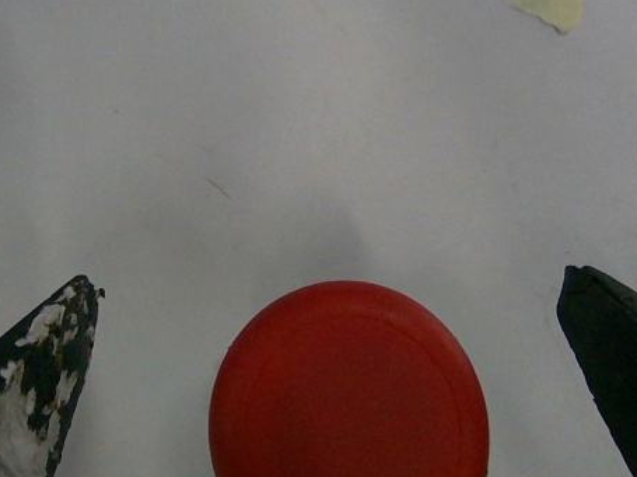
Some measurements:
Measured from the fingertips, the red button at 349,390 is 28 millimeters away.
